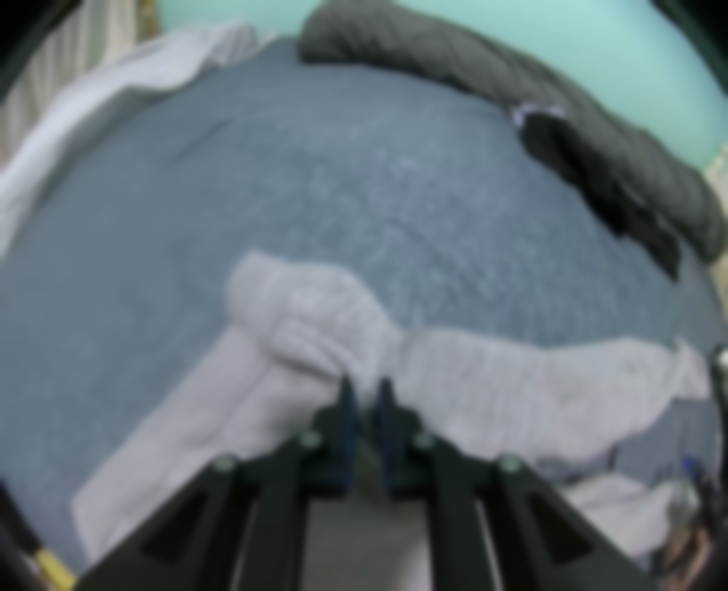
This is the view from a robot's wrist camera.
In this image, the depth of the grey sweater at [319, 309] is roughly 149 millimetres.
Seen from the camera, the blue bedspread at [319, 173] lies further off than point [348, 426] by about 208 millimetres.
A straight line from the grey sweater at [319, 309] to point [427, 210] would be 202 millimetres long.
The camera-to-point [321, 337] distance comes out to 145 millimetres.
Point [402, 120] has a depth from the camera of 398 millimetres.
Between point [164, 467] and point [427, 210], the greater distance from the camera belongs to point [427, 210].
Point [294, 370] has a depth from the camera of 155 millimetres.
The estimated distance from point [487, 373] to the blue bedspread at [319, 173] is 274 millimetres.
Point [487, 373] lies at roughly 160 millimetres from the camera.
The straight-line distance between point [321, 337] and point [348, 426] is 64 millimetres.
